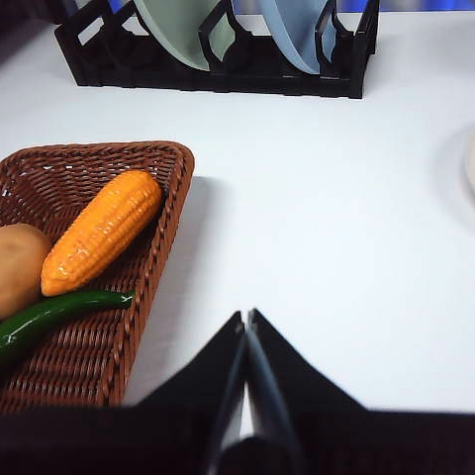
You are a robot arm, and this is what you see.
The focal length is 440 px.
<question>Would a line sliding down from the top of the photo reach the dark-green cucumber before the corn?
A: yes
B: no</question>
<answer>B</answer>
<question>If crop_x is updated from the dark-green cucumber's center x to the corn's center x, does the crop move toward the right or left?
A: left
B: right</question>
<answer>B</answer>
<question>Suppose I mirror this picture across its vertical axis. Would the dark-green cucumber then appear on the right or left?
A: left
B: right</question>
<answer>B</answer>
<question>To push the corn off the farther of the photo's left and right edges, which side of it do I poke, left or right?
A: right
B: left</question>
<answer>B</answer>
